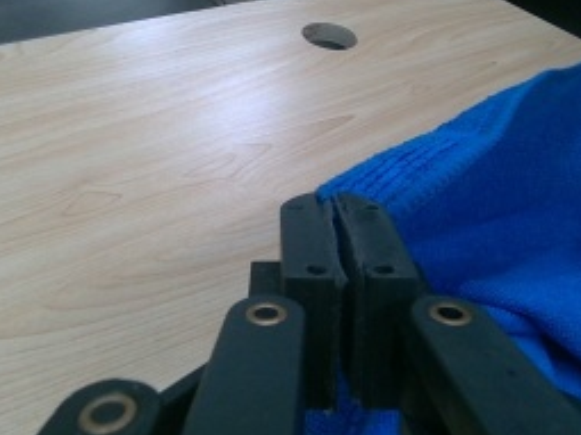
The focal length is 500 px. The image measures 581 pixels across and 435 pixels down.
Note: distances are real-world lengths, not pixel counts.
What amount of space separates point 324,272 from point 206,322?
15.1cm

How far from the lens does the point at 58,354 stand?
0.665 ft

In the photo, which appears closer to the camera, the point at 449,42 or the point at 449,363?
the point at 449,363

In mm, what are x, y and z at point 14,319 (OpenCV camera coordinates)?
(-119, 44, 210)

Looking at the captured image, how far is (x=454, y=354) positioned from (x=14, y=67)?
1.205 ft

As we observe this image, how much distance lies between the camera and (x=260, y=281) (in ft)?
0.302

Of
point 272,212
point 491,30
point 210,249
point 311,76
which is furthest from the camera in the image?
point 491,30

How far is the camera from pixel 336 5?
478mm

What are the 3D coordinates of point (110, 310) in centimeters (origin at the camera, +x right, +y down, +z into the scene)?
(-8.1, 4.2, 22.0)

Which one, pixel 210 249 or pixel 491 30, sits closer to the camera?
pixel 210 249

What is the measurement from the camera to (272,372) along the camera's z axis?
0.062 m

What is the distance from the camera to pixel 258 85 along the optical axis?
362 mm

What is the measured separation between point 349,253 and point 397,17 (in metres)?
0.448

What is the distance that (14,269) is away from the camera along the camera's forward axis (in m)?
0.227

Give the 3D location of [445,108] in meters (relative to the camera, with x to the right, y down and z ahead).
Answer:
(0.117, -0.083, 0.375)

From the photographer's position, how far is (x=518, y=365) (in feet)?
0.203

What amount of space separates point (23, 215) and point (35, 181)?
0.026m

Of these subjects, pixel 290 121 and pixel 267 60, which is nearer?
pixel 290 121

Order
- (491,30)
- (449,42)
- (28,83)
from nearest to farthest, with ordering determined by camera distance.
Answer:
(28,83) → (449,42) → (491,30)

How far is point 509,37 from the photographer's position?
480mm

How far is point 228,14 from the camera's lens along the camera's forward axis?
43.5 centimetres

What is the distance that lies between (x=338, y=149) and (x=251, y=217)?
0.281 feet

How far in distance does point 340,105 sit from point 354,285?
0.951 ft
